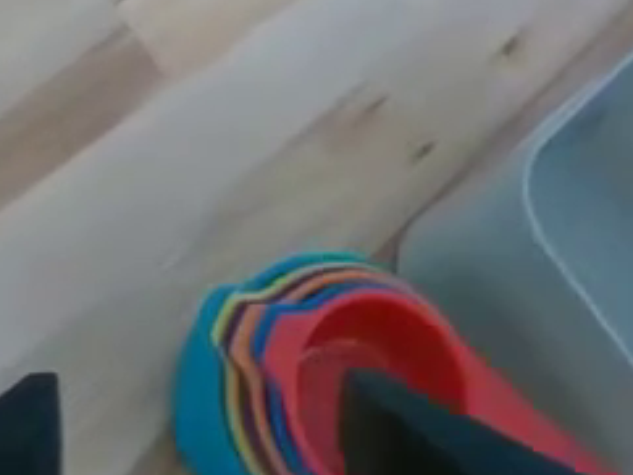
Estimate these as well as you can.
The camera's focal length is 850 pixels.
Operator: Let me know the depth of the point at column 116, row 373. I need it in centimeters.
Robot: ~27.7 centimeters
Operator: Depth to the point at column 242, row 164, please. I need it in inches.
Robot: ~12.8 inches
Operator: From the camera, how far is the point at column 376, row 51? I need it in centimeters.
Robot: ~37.2 centimeters
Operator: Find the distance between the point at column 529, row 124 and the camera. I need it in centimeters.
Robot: ~40.2 centimeters
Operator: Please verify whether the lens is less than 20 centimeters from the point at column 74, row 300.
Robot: No
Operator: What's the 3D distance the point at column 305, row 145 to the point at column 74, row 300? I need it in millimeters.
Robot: ~114 millimeters
